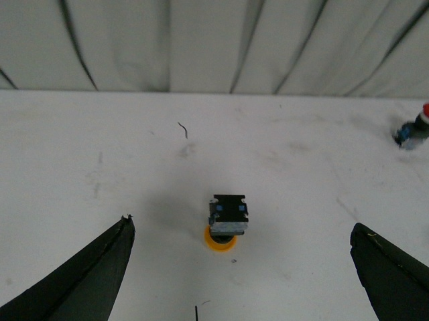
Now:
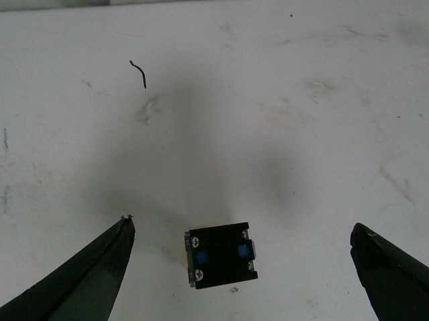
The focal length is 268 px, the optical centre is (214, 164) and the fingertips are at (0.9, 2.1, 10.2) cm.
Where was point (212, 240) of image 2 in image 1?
[225, 200]
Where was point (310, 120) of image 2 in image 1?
[290, 166]
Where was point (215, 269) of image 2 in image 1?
[226, 214]
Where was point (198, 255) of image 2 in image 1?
[217, 206]
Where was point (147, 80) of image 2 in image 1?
[188, 134]
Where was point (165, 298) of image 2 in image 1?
[189, 259]
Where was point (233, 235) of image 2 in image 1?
[236, 200]
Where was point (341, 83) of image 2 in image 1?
[311, 146]
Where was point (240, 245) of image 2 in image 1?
[240, 205]
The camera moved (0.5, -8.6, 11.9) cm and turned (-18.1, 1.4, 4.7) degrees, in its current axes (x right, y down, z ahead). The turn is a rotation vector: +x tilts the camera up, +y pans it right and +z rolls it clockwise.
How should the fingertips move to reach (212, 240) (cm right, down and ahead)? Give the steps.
Match in image 1: (225, 200)
Lens distortion: small
Corrected for the turn = (225, 200) rotated by (18.1, -1.4, -4.7) degrees = (218, 114)
Disparity in y = 114 − 240 = -126 px
Pixels from centre = 114 − 164 = -50 px
Depth = (focal length × move down − pixels from centre × move ahead) ÷ disparity = (268 × (-8.6) − (-50) × 11.9) ÷ (-126) = (-2304.8 − (-595)) ÷ (-126) = -1709.8 ÷ (-126) = 13.6 cm
Right of the camera = (x − centre x) × depth ÷ focal length = (212 − 214) × 13.6 ÷ 268 = -0.1 cm
Down from the camera = (y − centre y) × depth ÷ focal length = (240 − 164) × 13.6 ÷ 268 = 3.9 cm
Offset = (right, down, depth) − fingertips = (-0.1, 3.9, 13.6) − (0.9, 2.1, 10.2) = (-1.0, 1.8, 3.4) cm
Would closing now pinch that exact spot? no
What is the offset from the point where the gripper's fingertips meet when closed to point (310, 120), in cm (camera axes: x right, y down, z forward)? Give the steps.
Match in image 1: (290, 166)
Lens distortion: small
Corrected for the turn = (290, 166) rotated by (18.1, -1.4, -4.7) degrees = (283, 73)
Disparity in y = 73 − 120 = -47 px
Pixels from centre = 73 − 164 = -91 px
Depth = (focal length × move down − pixels from centre × move ahead) ÷ disparity = (268 × (-8.6) − (-91) × 11.9) ÷ (-47) = (-2304.8 − (-1082.9)) ÷ (-47) = -1221.9 ÷ (-47) = 26.0 cm
Right of the camera = (x − centre x) × depth ÷ focal length = (310 − 214) × 26.0 ÷ 268 = 9.3 cm
Down from the camera = (y − centre y) × depth ÷ focal length = (120 − 164) × 26.0 ÷ 268 = -4.3 cm
Offset = (right, down, depth) − fingertips = (9.3, -4.3, 26.0) − (0.9, 2.1, 10.2) = (8.4, -6.4, 15.8) cm
Would closing now pinch that exact spot? no
